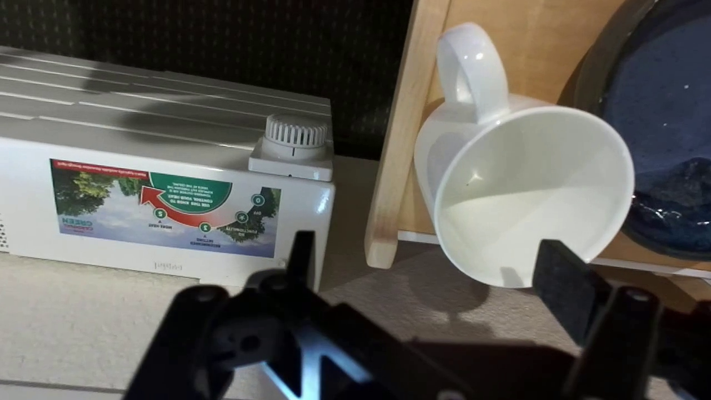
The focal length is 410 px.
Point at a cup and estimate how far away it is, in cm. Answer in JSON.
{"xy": [524, 170], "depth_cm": 26.2}
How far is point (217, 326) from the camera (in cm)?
9.6
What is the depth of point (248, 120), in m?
0.550
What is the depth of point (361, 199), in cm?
68.2
